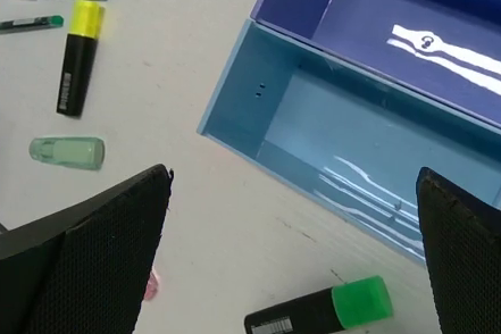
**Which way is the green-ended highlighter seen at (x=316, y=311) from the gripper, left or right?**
Right

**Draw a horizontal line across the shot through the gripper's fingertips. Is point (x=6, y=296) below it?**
Yes

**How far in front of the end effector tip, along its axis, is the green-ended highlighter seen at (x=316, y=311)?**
0.008 metres

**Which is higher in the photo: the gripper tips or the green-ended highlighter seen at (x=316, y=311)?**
The gripper tips

